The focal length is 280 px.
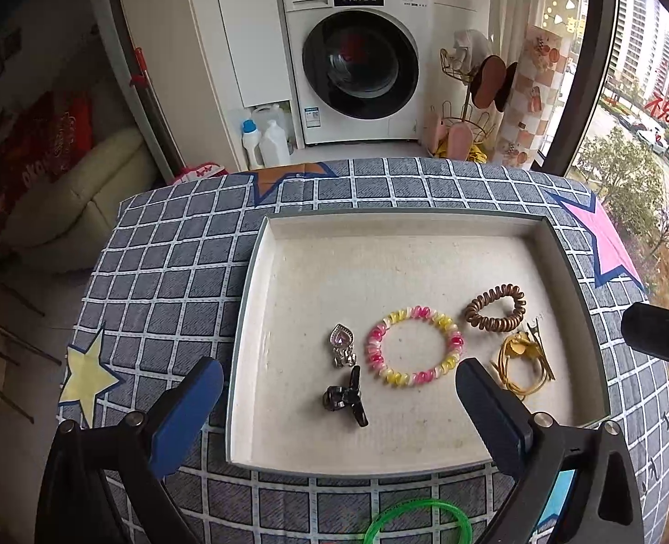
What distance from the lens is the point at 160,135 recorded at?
85.4 centimetres

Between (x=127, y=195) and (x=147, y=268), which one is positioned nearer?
(x=147, y=268)

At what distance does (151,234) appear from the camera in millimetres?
306

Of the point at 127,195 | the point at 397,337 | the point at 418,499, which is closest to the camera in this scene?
the point at 418,499

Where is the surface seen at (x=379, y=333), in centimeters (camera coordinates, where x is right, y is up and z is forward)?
(3.4, -4.6, 20.6)

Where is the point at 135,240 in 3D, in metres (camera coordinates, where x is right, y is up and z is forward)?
(-0.265, 0.043, 0.304)

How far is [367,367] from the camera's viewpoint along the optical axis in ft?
0.648

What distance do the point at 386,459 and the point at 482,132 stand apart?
1.456m

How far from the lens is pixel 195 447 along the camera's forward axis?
170 mm

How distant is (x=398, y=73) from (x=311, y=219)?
93.8cm

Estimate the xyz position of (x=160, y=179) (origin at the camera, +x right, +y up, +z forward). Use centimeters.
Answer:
(-84.6, 45.2, 112.9)

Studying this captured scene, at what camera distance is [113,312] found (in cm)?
24.6

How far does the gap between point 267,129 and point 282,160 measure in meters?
0.163

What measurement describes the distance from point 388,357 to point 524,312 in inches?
4.85

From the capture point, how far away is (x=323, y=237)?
27.0cm

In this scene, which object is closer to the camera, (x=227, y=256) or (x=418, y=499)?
(x=418, y=499)

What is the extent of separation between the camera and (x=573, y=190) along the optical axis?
30.1 cm

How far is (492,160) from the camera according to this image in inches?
35.75

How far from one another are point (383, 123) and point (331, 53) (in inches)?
17.38

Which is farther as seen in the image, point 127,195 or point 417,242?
point 127,195

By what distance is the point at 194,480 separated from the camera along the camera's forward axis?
0.504 feet

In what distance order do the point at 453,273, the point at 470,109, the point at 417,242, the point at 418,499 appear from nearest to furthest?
the point at 418,499 < the point at 453,273 < the point at 417,242 < the point at 470,109

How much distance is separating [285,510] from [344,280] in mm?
193
